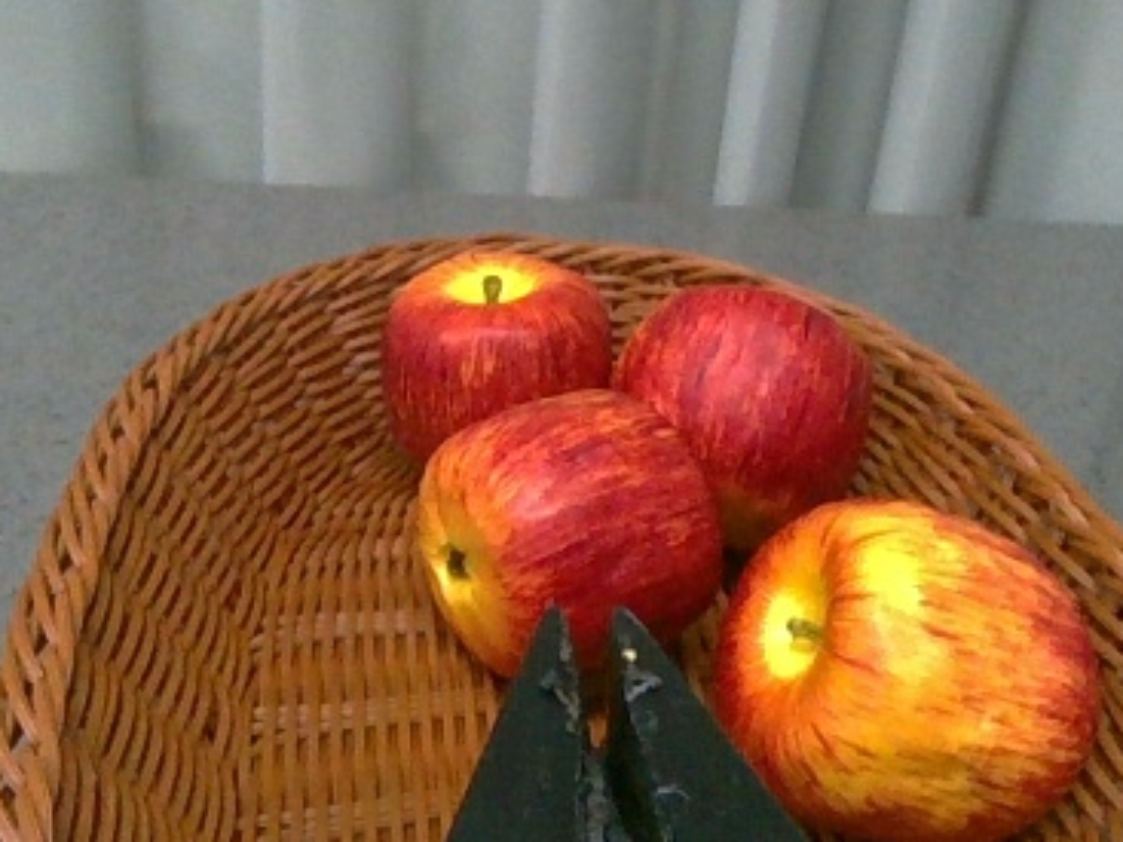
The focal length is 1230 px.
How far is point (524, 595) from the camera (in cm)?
26.7
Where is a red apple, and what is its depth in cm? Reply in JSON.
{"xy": [573, 506], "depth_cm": 26.8}
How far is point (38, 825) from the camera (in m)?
0.192
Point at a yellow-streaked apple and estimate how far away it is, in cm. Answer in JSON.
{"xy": [913, 669], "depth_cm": 22.4}
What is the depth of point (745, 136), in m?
0.628
